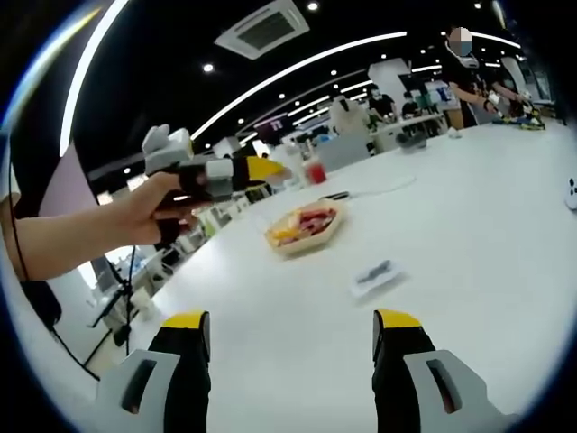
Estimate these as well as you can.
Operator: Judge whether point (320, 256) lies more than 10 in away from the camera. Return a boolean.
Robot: true
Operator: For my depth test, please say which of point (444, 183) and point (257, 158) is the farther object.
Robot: Point (444, 183) is further.
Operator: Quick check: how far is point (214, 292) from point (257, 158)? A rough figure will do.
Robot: Close to 13 in.
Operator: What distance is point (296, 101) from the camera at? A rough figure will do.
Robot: Approximately 192 in.
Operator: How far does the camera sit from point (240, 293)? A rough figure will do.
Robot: About 14 in from the camera.
